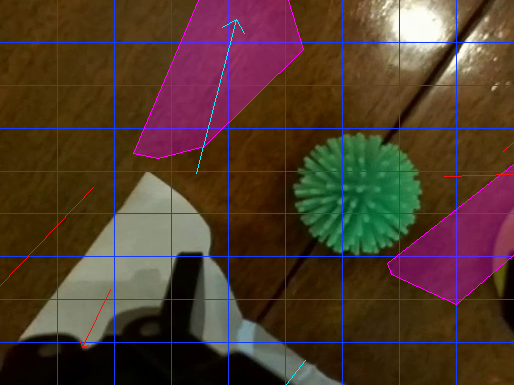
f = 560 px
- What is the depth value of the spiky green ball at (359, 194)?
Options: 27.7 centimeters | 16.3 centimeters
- 16.3 centimeters
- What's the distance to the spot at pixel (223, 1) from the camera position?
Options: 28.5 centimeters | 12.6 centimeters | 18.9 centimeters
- 18.9 centimeters
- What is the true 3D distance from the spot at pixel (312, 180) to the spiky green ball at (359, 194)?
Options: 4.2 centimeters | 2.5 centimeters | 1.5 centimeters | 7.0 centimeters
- 1.5 centimeters
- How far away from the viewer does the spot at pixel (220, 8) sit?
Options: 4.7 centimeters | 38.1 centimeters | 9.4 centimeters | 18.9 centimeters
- 18.9 centimeters
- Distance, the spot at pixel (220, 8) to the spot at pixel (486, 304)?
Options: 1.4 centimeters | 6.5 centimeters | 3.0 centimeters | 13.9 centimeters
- 13.9 centimeters
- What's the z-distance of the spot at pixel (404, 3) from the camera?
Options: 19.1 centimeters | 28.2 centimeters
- 19.1 centimeters
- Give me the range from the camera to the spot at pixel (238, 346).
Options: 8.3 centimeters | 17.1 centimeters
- 17.1 centimeters
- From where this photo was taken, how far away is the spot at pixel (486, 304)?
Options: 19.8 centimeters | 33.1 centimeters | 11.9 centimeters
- 19.8 centimeters
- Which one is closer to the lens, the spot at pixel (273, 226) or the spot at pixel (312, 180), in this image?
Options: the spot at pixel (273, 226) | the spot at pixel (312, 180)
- the spot at pixel (312, 180)
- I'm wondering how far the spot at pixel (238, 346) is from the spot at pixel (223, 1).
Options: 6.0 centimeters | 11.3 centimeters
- 11.3 centimeters
